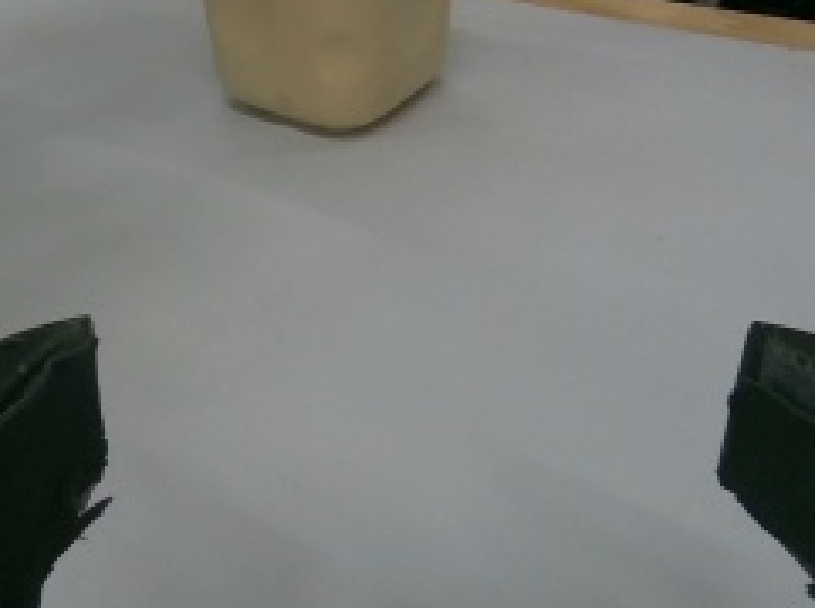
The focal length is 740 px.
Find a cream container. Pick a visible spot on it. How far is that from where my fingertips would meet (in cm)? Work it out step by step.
Where the fingertips would meet: at (395, 359), depth ≈ 11.2 cm
Cream container: at (329, 15), depth ≈ 26.2 cm
Ahead = object depth − fingertip depth = 26.2 − 11.2 = 15.0 cm
Right of the fingertips ≈ -1.1 cm
Down from the fingertips ≈ -11.4 cm
Total distance = √(ahead² + right² + down²) = √(15.0² + (-1.1)² + (-11.4)²) = 18.9 cm
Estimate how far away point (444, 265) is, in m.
0.23
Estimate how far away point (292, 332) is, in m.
0.21
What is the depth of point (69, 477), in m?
0.08
